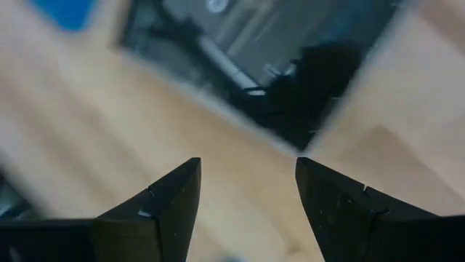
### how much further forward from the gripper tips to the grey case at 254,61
0.052 meters.

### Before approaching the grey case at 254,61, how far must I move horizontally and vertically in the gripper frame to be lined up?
Right: 0.003 meters; up: 0.045 meters.

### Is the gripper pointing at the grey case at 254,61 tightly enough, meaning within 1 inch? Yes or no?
No.

